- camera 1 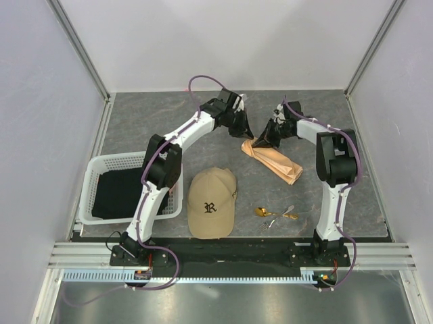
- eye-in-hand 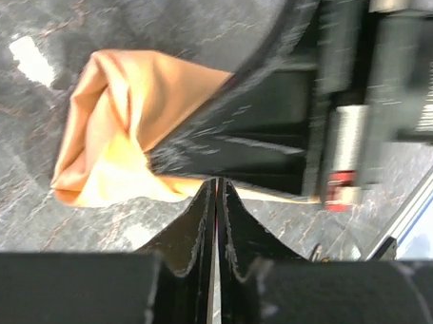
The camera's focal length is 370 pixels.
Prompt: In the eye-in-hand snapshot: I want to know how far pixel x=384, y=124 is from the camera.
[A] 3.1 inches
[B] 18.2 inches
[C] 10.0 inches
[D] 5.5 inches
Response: D

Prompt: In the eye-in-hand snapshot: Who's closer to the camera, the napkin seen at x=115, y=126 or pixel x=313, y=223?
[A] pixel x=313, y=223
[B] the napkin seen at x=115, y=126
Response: B

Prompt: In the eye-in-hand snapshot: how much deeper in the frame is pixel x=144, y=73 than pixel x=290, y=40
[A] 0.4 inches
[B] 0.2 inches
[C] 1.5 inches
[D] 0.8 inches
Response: C

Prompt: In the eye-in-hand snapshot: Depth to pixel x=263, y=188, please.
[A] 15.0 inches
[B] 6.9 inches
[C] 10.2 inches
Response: B

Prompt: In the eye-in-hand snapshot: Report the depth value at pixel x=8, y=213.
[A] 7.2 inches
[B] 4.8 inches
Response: A

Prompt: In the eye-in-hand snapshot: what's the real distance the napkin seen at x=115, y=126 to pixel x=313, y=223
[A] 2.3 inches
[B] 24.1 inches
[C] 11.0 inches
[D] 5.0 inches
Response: C

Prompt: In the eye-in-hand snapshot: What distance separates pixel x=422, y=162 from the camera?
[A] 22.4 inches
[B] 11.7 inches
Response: A

